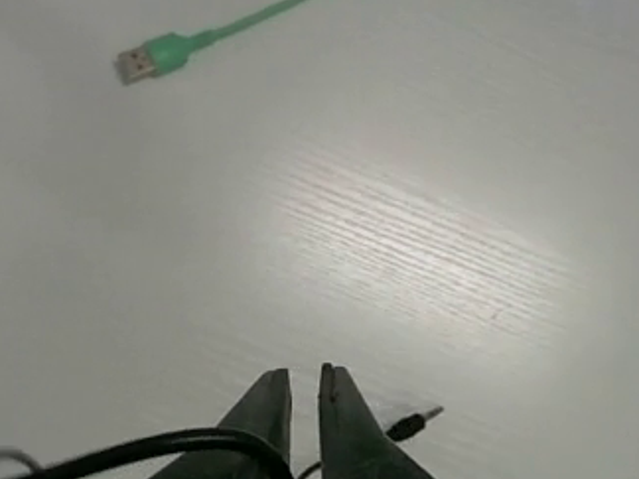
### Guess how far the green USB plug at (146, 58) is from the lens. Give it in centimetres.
34.3 centimetres

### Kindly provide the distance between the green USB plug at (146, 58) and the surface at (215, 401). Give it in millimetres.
150 millimetres

